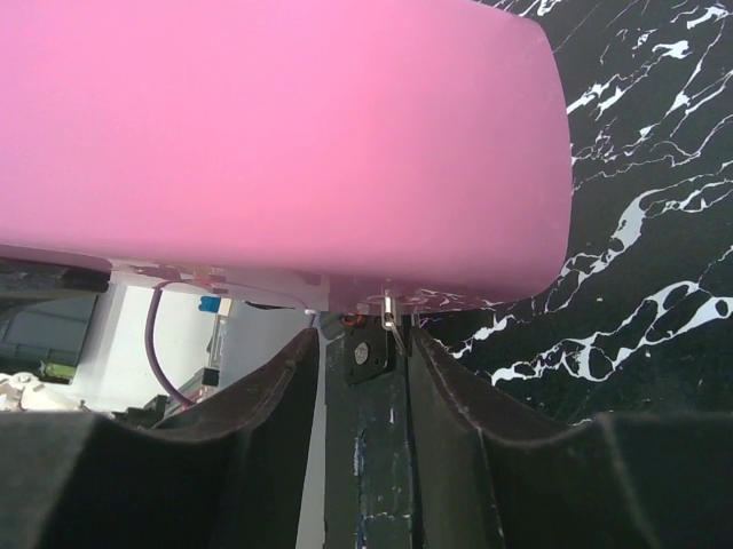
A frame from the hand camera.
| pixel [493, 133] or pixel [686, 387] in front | pixel [493, 133] |
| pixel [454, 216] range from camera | 10.8 cm |
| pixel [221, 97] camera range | 9.6 cm |
